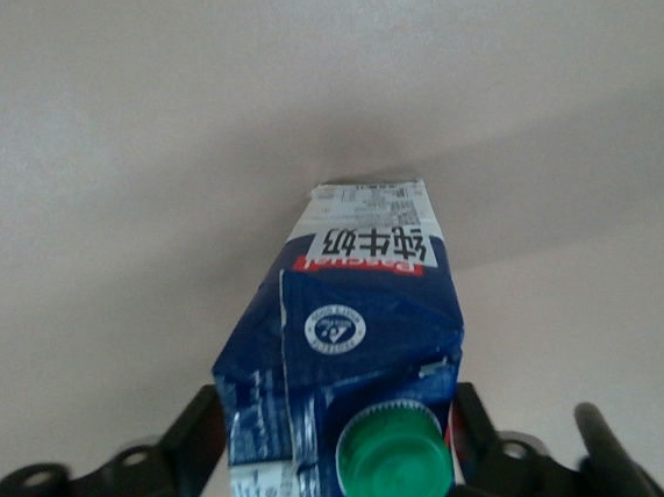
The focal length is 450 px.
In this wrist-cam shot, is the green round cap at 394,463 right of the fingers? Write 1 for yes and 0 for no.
1
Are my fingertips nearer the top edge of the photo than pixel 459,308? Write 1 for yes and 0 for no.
0
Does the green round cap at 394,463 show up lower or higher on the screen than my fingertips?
lower
